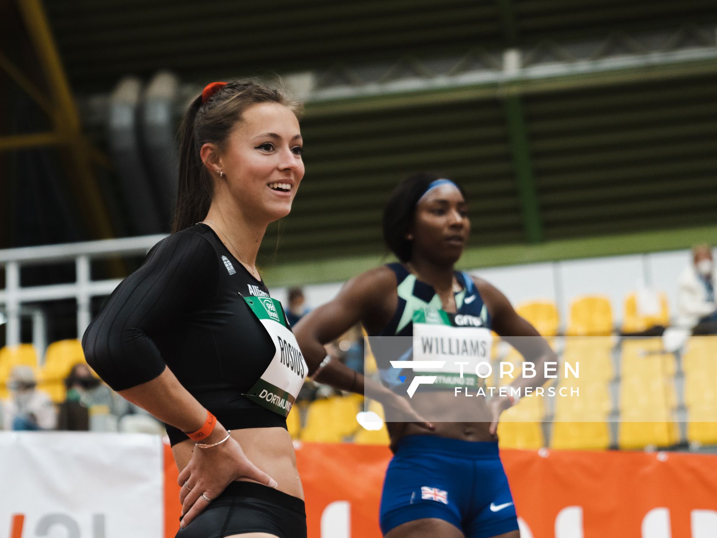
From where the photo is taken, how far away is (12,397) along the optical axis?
17.5m

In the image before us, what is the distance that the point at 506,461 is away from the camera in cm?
873

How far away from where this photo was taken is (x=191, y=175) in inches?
178

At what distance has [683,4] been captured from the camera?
26.4 m

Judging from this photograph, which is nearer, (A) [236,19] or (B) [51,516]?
(B) [51,516]

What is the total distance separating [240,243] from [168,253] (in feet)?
1.74

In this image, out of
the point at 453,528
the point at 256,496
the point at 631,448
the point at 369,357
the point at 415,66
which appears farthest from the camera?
the point at 415,66

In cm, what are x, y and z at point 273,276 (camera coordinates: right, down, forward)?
(-141, 12, 2986)

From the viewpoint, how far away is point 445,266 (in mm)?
6948

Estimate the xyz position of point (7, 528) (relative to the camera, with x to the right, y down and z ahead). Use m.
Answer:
(-1.60, 1.19, 8.19)

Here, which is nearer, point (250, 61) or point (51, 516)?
point (51, 516)

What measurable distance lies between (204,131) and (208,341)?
67cm

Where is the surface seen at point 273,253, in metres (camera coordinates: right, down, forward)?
(-0.25, -0.05, 5.18)

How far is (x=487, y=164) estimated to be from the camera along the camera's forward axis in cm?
2938

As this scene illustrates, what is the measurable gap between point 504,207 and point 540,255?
128cm

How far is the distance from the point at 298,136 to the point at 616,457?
467 cm

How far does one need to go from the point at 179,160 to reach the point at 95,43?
24.9 m

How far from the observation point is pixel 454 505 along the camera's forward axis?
617 centimetres

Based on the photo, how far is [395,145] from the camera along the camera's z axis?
29014 millimetres

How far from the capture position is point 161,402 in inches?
145

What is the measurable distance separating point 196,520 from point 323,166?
26072mm

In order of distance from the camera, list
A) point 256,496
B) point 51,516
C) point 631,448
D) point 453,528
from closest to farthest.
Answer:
point 256,496
point 453,528
point 51,516
point 631,448

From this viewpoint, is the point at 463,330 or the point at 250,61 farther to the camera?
the point at 250,61
